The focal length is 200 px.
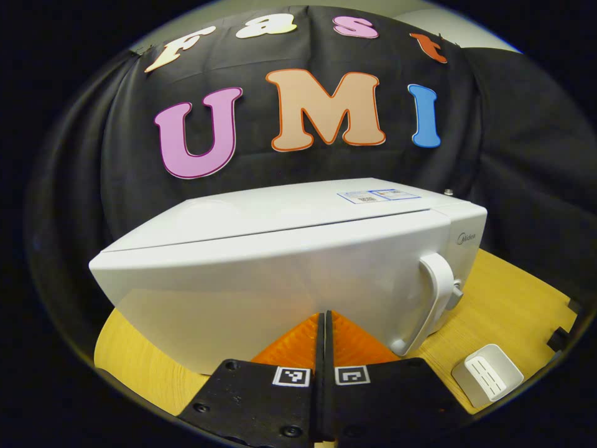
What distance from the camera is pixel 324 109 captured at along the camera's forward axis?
48.0 centimetres

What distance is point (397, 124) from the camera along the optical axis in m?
0.513

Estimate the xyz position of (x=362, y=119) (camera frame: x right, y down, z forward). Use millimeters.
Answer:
(184, -359, 499)

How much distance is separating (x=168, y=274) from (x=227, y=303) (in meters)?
0.046

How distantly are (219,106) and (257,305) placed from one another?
0.596 metres

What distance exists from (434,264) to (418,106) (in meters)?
0.697

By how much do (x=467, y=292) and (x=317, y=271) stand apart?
16.43 inches

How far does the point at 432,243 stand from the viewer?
0.133 meters

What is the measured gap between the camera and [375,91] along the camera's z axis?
46.0cm

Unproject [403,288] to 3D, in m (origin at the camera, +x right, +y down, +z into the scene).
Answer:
(0.087, 0.062, 0.143)

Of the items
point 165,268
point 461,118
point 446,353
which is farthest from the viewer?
point 461,118

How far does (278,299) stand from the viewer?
125mm

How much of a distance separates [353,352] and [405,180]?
25.99 inches

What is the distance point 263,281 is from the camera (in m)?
0.118

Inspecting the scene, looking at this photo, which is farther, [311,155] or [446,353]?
[311,155]

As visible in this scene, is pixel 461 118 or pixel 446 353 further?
pixel 461 118

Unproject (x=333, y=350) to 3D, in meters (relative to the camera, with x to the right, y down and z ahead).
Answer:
(0.016, 0.077, 0.085)

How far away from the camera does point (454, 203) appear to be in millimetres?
164

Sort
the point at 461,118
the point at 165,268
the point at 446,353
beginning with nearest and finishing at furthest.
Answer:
1. the point at 165,268
2. the point at 446,353
3. the point at 461,118

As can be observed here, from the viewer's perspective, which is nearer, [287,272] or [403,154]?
[287,272]

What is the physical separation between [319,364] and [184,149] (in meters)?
0.644

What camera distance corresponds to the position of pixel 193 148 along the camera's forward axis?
49.6cm

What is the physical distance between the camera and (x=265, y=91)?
447 mm
